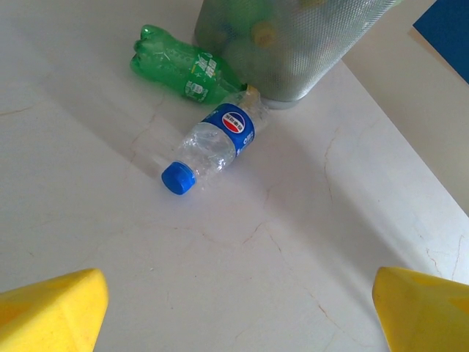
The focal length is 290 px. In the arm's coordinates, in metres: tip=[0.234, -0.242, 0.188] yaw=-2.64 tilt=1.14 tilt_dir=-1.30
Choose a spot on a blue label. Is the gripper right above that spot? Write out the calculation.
Blue label: at (233, 126)
Going straight down, the gripper lands at: (140, 343)
Gap right in the image ≈ 0.049 m
Gap up in the image ≈ 0.198 m
Image right, in the arm's axes = (cos(yaw), sin(yaw)) = (cos(-2.64), sin(-2.64)) = (-0.877, -0.481)
Image up, in the arm's axes = (-sin(yaw), cos(yaw)) = (0.481, -0.877)
Move = gap right * image right + gap up * image up = 0.049 * (-0.877, -0.481) + 0.198 * (0.481, -0.877) = (0.052, -0.197) m
New position = tip + move = (0.234, -0.242) + (0.052, -0.197) = (0.286, -0.439) m
Distance to move = sqrt(0.052^2 + (-0.197)^2) = 0.204 m
Lined up (within 0.02 m)? 0.204 >= 0.02, so no
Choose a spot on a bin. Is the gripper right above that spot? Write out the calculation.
Bin: at (292, 45)
Going straight down, the gripper lands at: (140, 343)
Gap right in the image ≈ 0.103 m
Gap up in the image ≈ 0.312 m
Image right, in the arm's axes = (cos(yaw), sin(yaw)) = (cos(-2.64), sin(-2.64)) = (-0.877, -0.481)
Image up, in the arm's axes = (-sin(yaw), cos(yaw)) = (0.481, -0.877)
Move = gap right * image right + gap up * image up = 0.103 * (-0.877, -0.481) + 0.312 * (0.481, -0.877) = (0.060, -0.323) m
New position = tip + move = (0.234, -0.242) + (0.060, -0.323) = (0.294, -0.565) m
Distance to move = sqrt(0.060^2 + (-0.323)^2) = 0.329 m
Lined up (within 0.02 m)? 0.329 >= 0.02, so no
